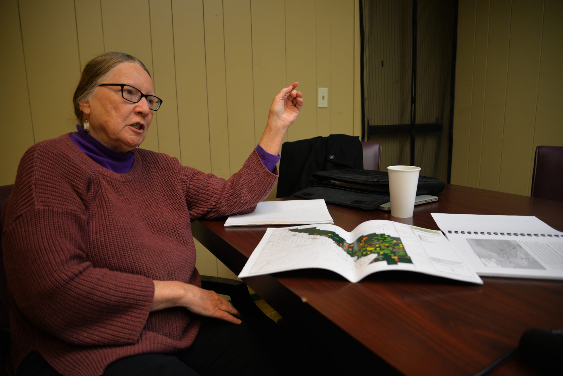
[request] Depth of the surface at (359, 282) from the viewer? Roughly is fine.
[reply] 67 cm
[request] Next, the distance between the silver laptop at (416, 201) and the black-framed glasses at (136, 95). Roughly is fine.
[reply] 77 cm
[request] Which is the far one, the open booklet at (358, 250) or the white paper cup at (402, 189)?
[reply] The white paper cup
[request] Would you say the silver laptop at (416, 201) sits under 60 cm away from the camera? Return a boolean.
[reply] False
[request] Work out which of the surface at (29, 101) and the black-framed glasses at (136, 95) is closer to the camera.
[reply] The black-framed glasses at (136, 95)
